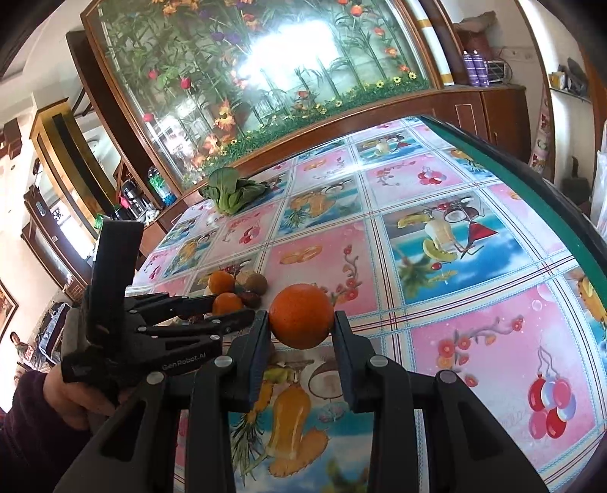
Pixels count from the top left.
dist the surface at x=332, y=67 to the surface at x=386, y=379 (cm)? 144.3 cm
is the surface at x=280, y=76 behind the surface at x=444, y=153 depth-wise yes
distance from camera to the surface at x=268, y=64 (cm)? 98.0 cm
Work out how far the surface at x=332, y=67 is from the camera's viewpoint. Give it in cm. 98.6 cm
Which one's nearer, the surface at x=191, y=181 or the surface at x=386, y=379? the surface at x=386, y=379
Can you tell if the surface at x=312, y=408 is more than 20 cm away from the camera? no
